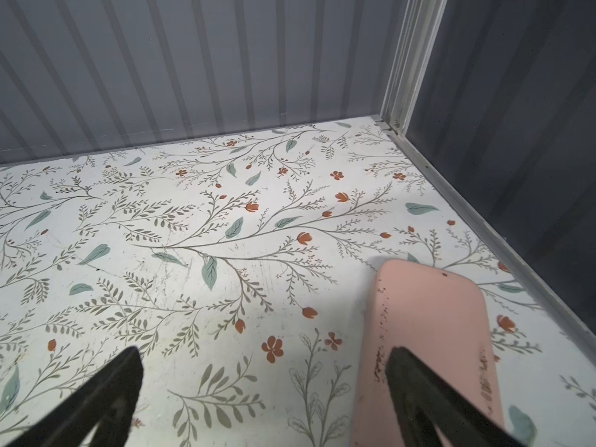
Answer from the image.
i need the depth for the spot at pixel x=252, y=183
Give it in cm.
31.6 cm
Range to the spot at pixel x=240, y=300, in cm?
21.2 cm
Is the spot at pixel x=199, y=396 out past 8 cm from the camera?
yes
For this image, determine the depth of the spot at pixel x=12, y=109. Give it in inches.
13.2 in
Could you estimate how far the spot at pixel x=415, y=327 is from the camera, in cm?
17.1 cm
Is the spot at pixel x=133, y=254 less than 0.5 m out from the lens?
yes
